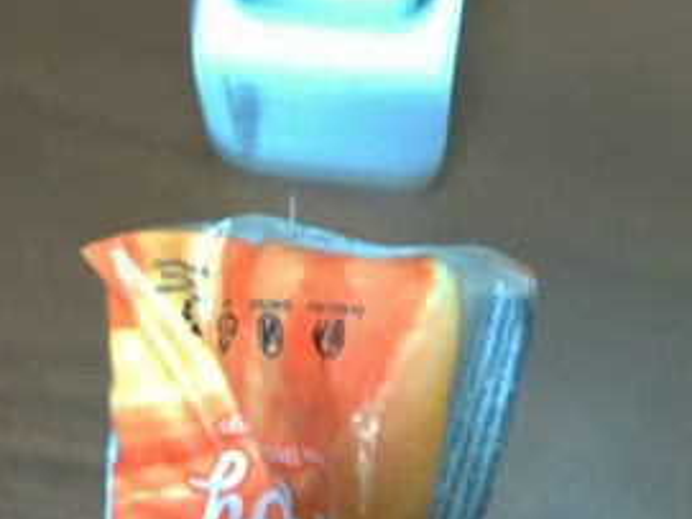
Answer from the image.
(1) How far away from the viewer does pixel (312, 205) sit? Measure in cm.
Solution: 31.8 cm
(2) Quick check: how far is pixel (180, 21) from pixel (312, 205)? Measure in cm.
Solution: 10.7 cm
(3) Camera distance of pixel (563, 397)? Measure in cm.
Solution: 27.8 cm
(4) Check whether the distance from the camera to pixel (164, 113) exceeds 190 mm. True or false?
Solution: True
